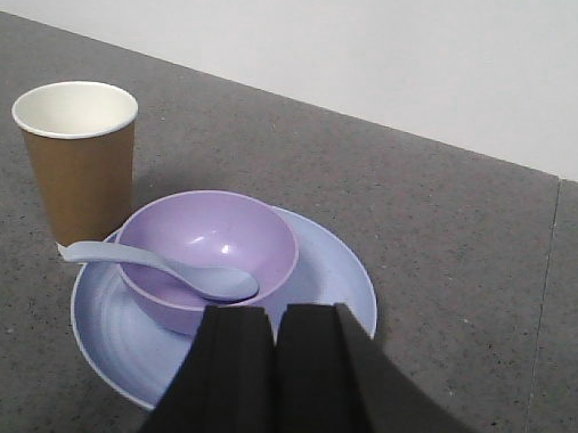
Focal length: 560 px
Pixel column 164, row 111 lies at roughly 0.704 m from the camera.
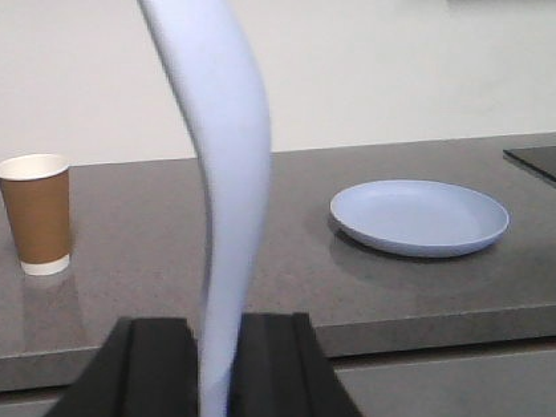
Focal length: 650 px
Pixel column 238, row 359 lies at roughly 0.106 m from the camera.
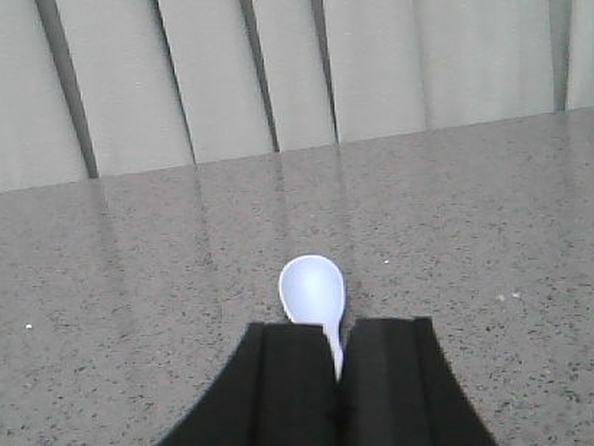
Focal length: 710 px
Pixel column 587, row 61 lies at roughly 0.690 m from the camera.
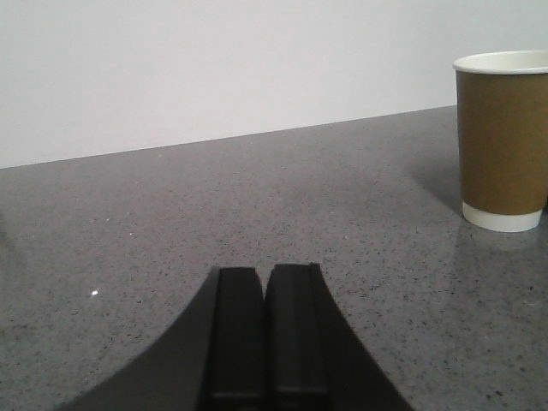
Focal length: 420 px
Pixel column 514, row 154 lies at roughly 0.312 m from the camera.
